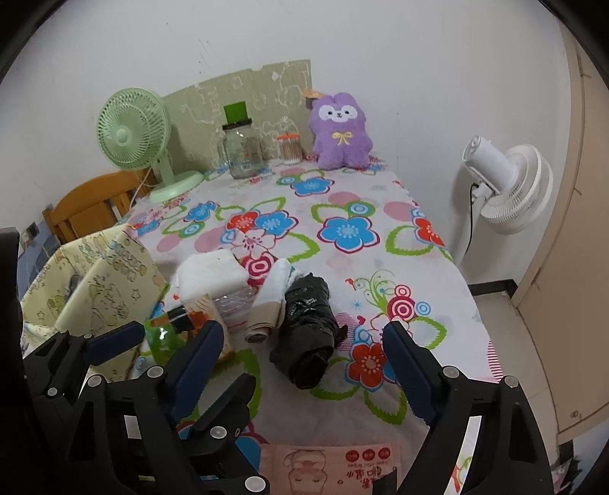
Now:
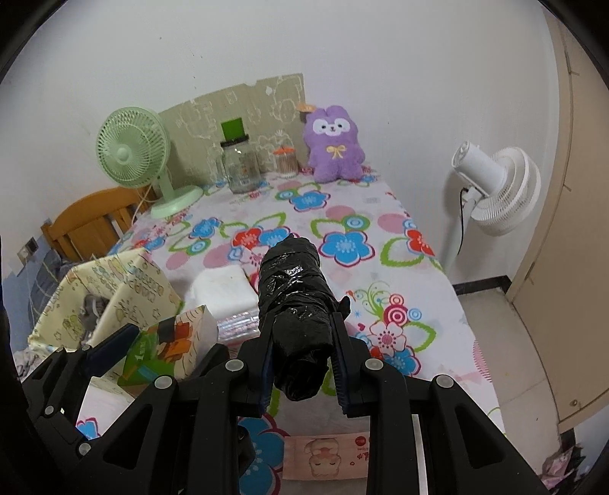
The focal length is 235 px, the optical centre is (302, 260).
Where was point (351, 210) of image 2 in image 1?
[356, 196]
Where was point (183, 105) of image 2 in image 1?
[187, 90]
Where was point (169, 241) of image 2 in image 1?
[163, 224]
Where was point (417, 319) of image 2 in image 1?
[425, 314]
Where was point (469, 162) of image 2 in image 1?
[480, 157]
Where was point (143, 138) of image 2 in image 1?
[143, 119]
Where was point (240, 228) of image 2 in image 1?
[236, 211]
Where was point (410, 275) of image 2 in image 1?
[418, 265]
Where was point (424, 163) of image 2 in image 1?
[434, 157]
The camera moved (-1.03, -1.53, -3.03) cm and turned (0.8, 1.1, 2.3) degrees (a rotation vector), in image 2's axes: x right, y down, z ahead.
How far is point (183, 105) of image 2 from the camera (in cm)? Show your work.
In image 1: (187, 90)
Lens distortion: too large to triangulate
Depth ~ 51.3 cm
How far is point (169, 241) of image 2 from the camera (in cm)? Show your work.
In image 1: (163, 224)
Lens distortion: too large to triangulate
Depth ~ 43.7 cm
